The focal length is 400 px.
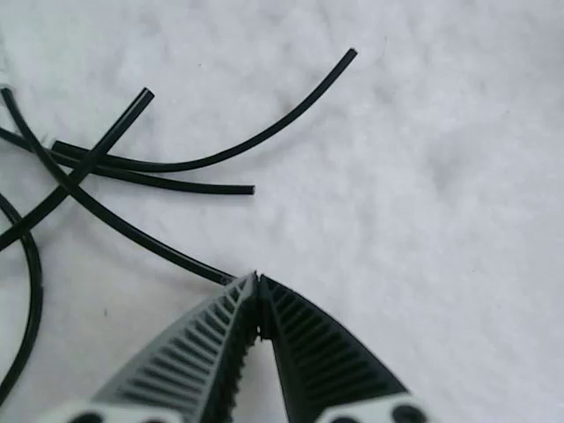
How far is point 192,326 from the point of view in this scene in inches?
4.10

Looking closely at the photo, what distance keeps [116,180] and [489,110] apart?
13.0 cm

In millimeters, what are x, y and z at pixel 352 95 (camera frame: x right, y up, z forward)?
(27, 39, 139)

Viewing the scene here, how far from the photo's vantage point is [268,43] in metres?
0.14

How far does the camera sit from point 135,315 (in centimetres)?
14.0

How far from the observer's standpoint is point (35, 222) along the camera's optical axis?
5.57 inches

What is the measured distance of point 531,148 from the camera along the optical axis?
129 millimetres

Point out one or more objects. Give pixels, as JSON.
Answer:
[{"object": "black wire", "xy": [140, 235]}]

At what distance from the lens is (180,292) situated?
13.9 centimetres

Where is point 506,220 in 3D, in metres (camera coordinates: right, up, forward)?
(0.074, -0.004, 0.128)

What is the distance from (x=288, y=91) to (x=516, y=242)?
0.09m

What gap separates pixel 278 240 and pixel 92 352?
0.08 metres

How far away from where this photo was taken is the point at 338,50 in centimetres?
14.0

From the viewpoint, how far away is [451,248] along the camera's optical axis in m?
0.13

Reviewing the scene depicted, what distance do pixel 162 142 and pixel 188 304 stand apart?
58mm
